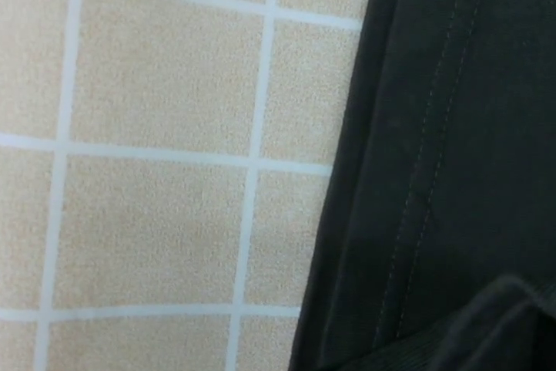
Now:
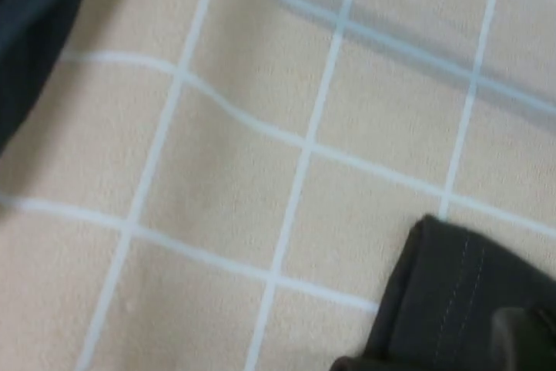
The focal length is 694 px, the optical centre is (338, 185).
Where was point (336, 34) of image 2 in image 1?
out of view
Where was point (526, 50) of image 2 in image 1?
out of view
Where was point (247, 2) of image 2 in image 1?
out of view
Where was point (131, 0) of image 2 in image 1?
out of view
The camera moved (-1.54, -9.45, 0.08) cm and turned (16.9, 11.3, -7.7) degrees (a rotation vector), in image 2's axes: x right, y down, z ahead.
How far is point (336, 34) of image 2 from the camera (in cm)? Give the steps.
Same point in image 1: out of view, so can't triangulate
Depth ≈ 22.4 cm
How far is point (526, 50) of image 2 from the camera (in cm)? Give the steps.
Same point in image 1: out of view, so can't triangulate
Depth ≈ 25.0 cm
